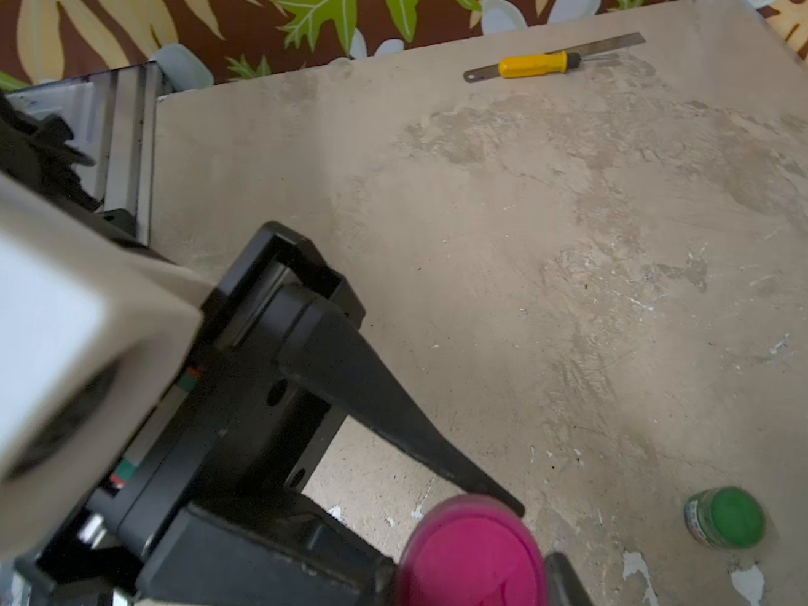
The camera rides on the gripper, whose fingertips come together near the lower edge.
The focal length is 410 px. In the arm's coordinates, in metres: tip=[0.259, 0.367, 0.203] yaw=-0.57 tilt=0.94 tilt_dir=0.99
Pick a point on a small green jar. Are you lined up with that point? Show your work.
Small green jar: at (727, 518)
Going straight down, the gripper lands at: (468, 580)
Error right in the image ~ 0.158 m
Error up in the image ~ 0.030 m
Image right, in the arm's axes = (cos(yaw), sin(yaw)) = (cos(-0.57), sin(-0.57)) = (0.842, -0.540)
Image up, in the arm's axes = (-sin(yaw), cos(yaw)) = (0.540, 0.842)
Move = error right * image right + error up * image up = 0.158 * (0.842, -0.540) + 0.030 * (0.540, 0.842) = (0.149, -0.060) m
New position = tip + move = (0.259, 0.367) + (0.149, -0.060) = (0.408, 0.307) m
Length of the move = sqrt(0.149**2 + (-0.060)**2) = 0.161 m
Lined up (within 0.02 m)? 0.161 >= 0.02, so no
